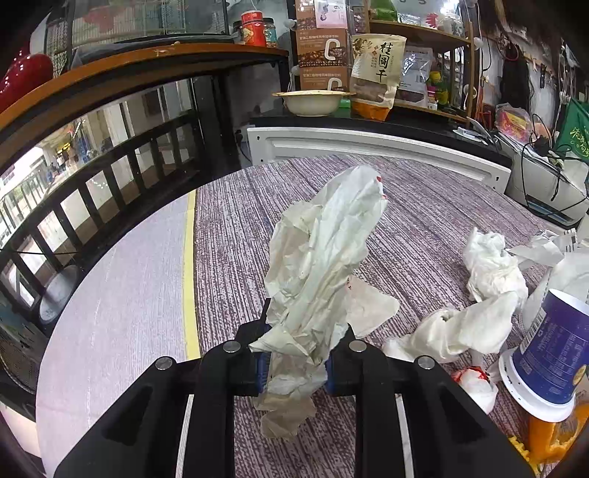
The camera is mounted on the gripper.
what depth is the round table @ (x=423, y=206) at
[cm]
The round table @ (x=423, y=206) sits about 25.2 cm away.
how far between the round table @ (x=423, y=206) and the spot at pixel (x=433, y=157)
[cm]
Just about 33.0 cm.
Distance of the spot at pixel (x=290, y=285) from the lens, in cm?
About 8.3 cm.
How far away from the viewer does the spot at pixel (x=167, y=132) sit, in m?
0.904 m.
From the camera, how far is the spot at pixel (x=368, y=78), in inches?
17.9 in, roughly.
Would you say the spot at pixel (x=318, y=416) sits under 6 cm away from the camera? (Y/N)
N
